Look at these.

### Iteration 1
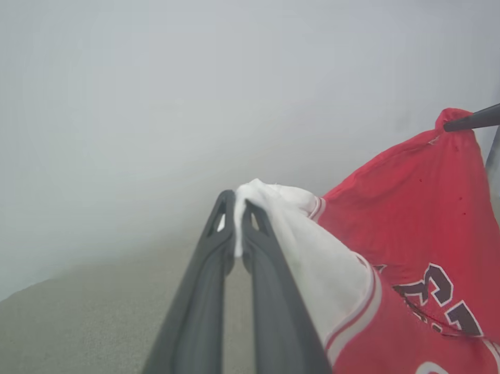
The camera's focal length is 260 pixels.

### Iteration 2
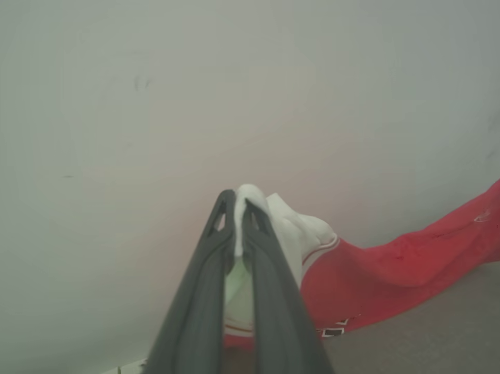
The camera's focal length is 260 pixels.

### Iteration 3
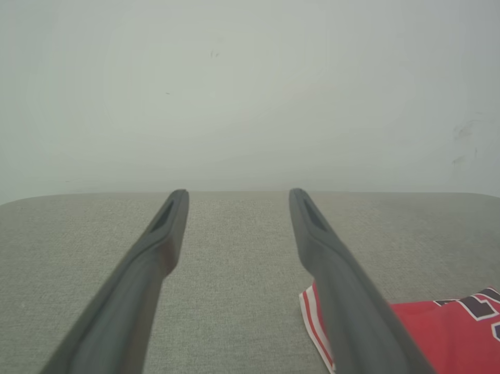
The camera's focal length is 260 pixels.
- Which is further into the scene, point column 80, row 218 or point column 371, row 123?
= point column 371, row 123
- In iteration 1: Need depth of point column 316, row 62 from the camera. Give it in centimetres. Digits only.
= 63.2
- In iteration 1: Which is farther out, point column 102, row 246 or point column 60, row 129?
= point column 102, row 246
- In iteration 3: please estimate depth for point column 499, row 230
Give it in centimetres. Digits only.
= 42.6
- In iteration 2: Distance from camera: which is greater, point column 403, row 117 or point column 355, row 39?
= point column 403, row 117
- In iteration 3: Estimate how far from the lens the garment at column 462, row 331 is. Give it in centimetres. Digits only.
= 22.6
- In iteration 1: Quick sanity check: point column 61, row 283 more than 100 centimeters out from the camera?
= No
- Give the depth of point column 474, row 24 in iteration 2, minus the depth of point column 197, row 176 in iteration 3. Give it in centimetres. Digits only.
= -31.5
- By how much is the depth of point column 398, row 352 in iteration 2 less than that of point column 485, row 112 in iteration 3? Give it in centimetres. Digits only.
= 47.7
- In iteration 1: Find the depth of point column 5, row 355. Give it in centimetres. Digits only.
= 33.7
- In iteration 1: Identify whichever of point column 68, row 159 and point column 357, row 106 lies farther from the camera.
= point column 357, row 106
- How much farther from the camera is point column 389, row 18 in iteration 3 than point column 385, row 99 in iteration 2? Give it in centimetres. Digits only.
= 19.7
